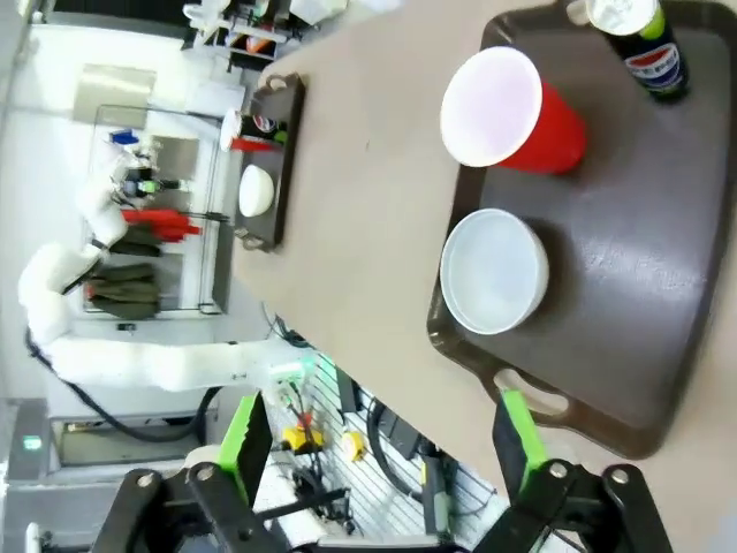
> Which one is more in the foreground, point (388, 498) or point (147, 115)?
point (388, 498)
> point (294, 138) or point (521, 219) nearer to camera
point (521, 219)
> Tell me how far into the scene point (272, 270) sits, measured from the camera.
0.923 m
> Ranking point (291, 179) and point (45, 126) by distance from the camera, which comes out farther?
point (45, 126)
